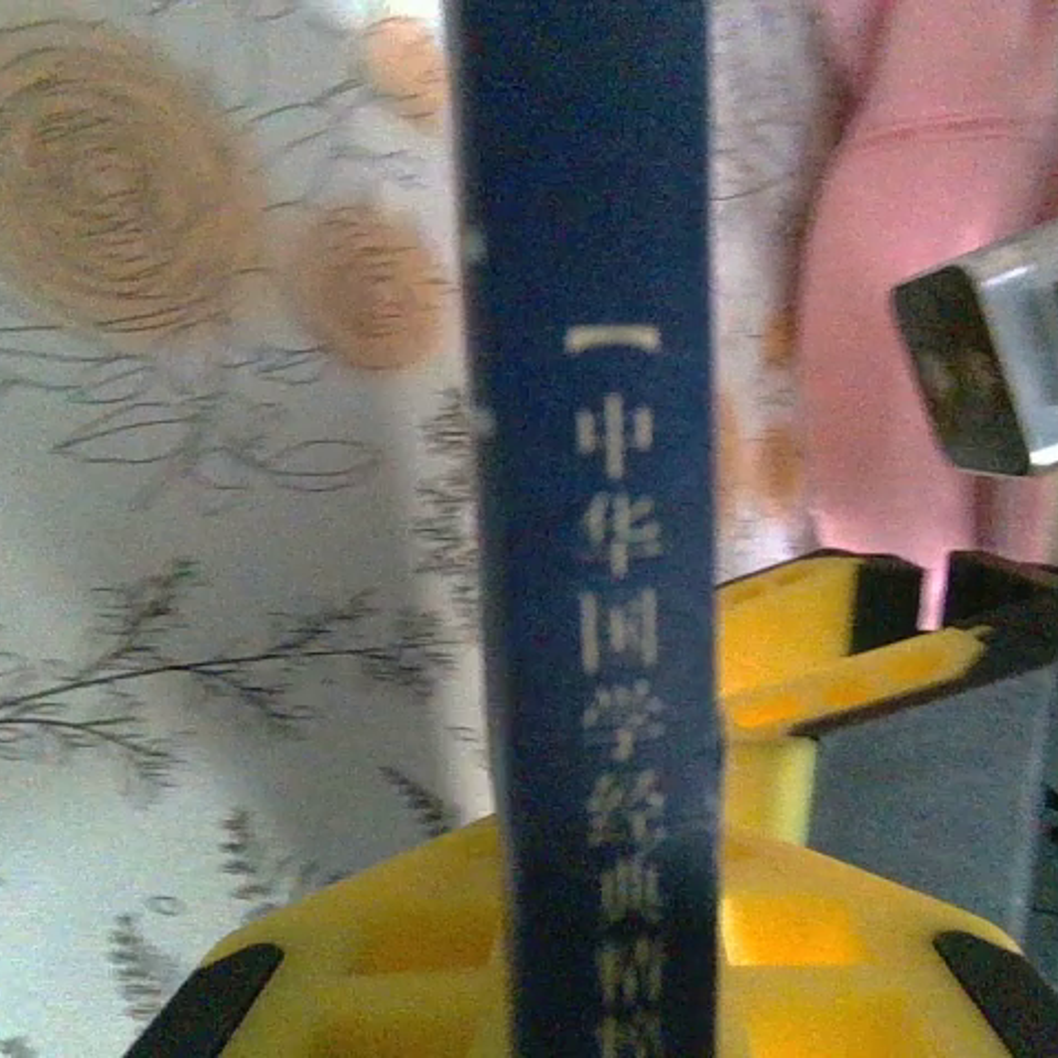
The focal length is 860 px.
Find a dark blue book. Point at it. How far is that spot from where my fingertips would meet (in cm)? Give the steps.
Where the fingertips would meet: at (608, 844), depth ≈ 9.4 cm
Dark blue book: at (580, 98), depth ≈ 4.2 cm
Forward = object depth − fingertip depth = 4.2 − 9.4 = -5.2 cm
Right of the fingertips ≈ -0.2 cm
Down from the fingertips ≈ -5.5 cm
Distance = √(forward² + right² + down²) = √((-5.2)² + (-0.2)² + (-5.5)²) = 7.6 cm
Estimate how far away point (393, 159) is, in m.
0.15
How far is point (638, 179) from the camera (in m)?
0.04
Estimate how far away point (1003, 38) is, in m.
0.23
